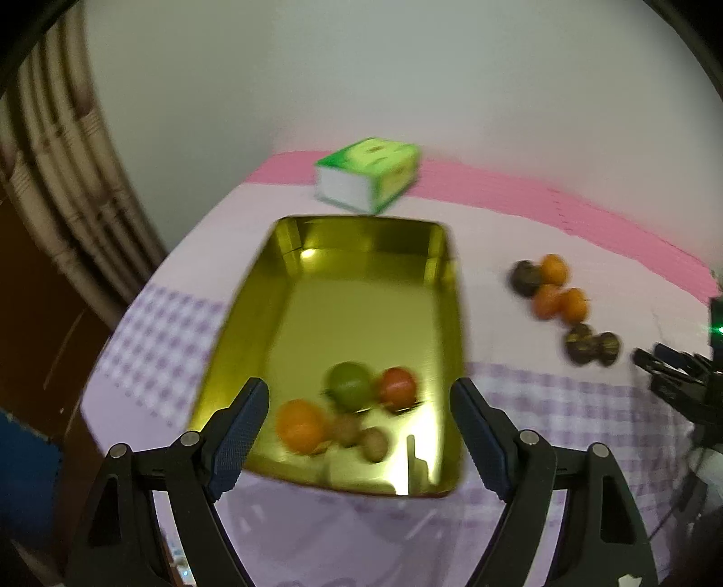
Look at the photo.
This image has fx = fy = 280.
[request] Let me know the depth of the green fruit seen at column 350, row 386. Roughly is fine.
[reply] Around 179 mm
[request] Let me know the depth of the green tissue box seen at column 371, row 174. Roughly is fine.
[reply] Around 301 mm
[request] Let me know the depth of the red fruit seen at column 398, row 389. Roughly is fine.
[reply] Around 180 mm
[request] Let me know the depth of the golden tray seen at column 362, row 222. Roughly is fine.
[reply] Around 267 mm
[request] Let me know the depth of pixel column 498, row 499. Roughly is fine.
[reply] Around 146 mm
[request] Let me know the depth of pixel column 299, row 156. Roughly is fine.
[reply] Around 490 mm
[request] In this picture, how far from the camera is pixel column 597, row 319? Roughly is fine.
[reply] Around 232 mm
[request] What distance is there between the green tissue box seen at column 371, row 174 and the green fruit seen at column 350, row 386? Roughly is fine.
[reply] Around 243 mm
